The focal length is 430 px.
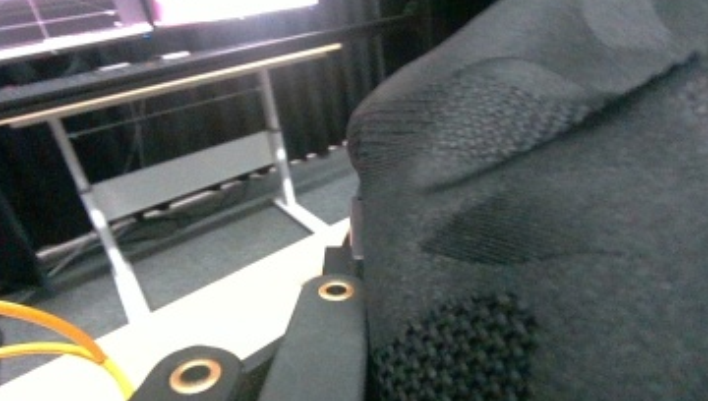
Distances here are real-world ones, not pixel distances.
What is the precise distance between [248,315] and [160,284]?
4.320 feet

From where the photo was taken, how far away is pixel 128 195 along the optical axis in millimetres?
1596

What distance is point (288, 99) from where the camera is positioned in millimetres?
2302

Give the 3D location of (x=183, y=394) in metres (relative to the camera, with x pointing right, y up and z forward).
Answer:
(-0.024, -0.028, 0.060)

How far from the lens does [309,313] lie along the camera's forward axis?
0.251 feet

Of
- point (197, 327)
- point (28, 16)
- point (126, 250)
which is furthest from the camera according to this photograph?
point (126, 250)

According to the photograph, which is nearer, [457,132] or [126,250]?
[457,132]

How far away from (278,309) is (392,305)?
16.75 inches

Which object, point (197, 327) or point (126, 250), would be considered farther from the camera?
point (126, 250)

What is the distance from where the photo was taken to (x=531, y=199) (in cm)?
6.1

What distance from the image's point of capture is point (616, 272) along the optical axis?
0.175 feet

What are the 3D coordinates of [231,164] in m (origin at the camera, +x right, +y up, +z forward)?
(-0.525, 0.155, 1.820)

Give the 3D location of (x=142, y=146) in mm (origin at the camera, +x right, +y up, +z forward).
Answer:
(-906, 231, 1814)

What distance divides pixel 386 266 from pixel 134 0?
1.61m

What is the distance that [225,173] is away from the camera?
5.970 feet

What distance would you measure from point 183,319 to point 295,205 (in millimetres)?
1522

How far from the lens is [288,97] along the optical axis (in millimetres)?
2299

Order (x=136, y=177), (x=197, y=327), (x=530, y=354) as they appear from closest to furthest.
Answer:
(x=530, y=354) → (x=197, y=327) → (x=136, y=177)

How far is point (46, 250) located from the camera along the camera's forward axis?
1835mm

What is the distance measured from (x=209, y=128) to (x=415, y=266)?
6.746ft

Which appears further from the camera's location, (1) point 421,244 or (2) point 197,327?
(2) point 197,327

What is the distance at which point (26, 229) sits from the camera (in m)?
1.78
